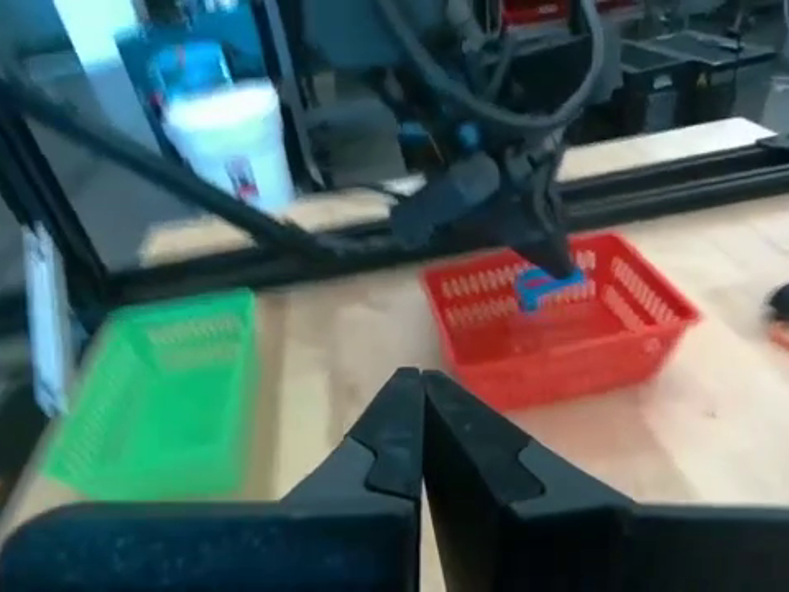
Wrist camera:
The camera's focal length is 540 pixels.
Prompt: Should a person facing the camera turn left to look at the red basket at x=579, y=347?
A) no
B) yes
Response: B) yes

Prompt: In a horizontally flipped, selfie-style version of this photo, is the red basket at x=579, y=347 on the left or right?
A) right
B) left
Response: B) left

